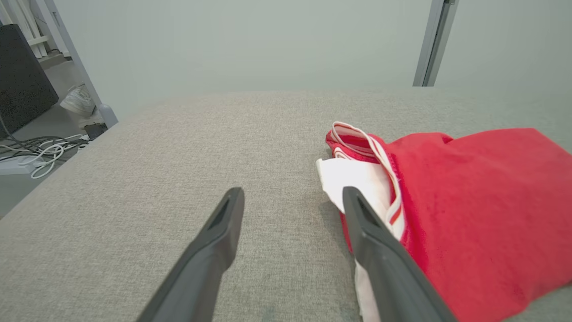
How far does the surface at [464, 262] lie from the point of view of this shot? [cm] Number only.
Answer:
13.3
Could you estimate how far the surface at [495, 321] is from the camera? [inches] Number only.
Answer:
4.5
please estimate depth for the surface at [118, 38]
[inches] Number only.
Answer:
27.7
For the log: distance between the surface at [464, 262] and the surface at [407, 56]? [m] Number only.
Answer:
0.676
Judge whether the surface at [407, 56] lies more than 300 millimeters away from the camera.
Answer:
yes
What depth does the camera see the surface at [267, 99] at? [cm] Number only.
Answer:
41.8
